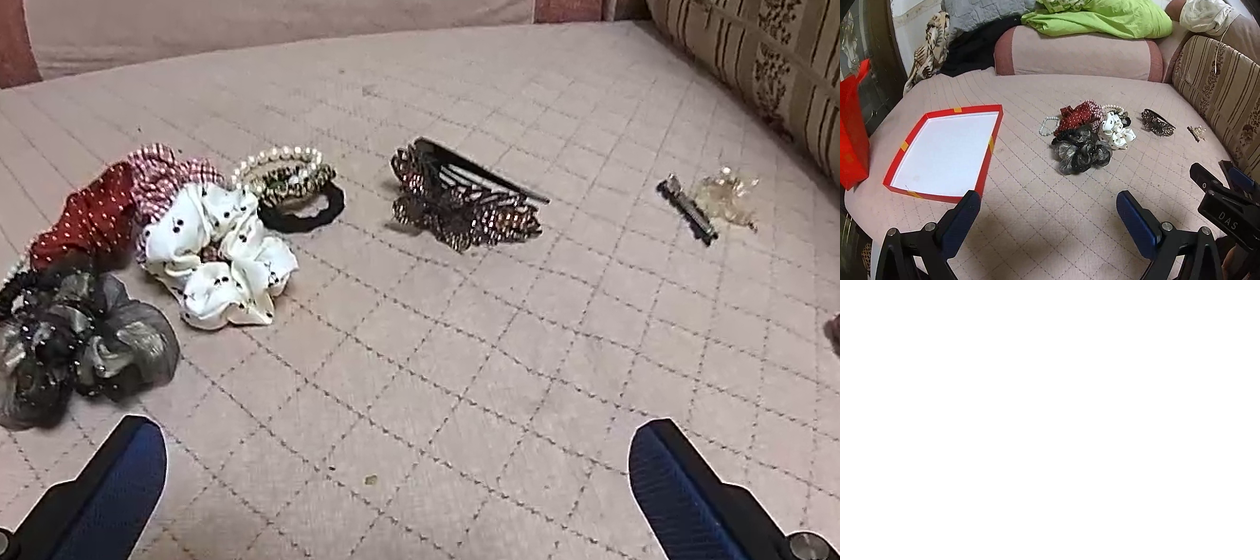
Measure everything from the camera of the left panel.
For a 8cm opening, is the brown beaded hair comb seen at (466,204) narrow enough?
yes
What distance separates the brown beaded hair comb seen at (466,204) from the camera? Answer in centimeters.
32.8cm
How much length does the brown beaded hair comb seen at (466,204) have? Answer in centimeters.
9.7cm
